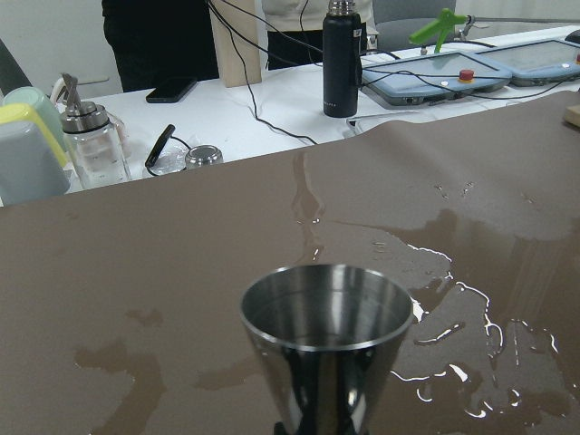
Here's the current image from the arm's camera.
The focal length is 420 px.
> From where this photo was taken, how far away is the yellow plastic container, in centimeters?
50.9 cm.
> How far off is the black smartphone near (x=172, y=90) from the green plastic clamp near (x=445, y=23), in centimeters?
73.9 cm.
